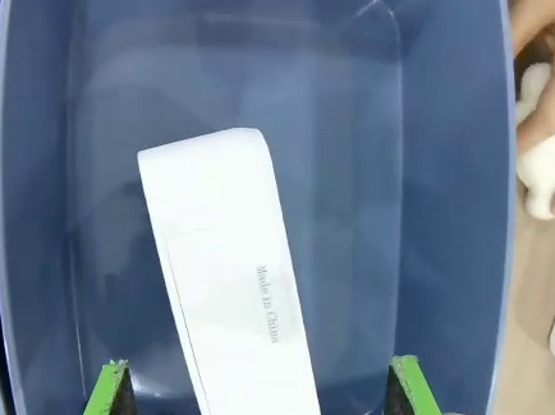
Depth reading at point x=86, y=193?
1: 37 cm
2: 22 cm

2: 22 cm

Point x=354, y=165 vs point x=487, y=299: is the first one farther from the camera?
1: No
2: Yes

2: Yes

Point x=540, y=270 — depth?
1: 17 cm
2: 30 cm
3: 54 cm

2: 30 cm

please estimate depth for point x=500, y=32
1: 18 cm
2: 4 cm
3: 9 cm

1: 18 cm

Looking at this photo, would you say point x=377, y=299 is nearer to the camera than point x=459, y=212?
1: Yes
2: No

2: No

